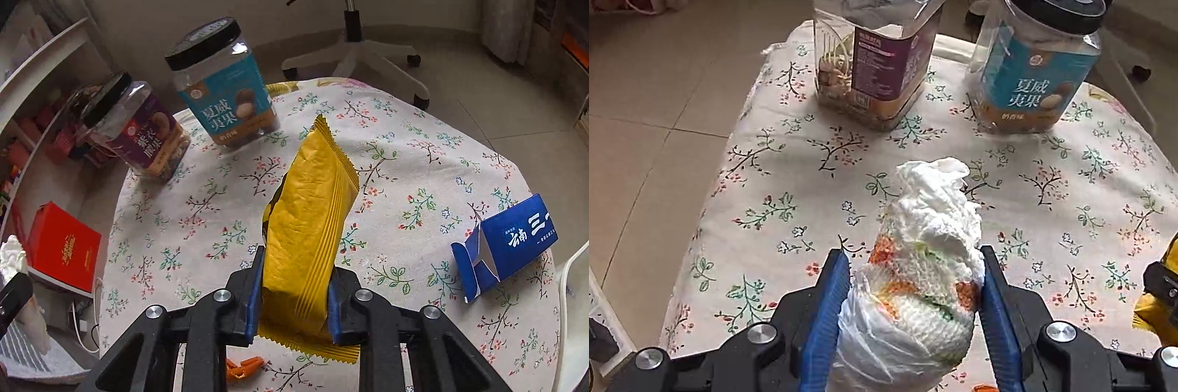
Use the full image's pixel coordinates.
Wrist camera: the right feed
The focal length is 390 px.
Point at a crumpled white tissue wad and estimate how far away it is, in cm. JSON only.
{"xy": [920, 290], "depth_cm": 10.2}
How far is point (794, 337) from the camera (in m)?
0.08
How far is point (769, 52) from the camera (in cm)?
42.9
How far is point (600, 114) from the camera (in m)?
0.65
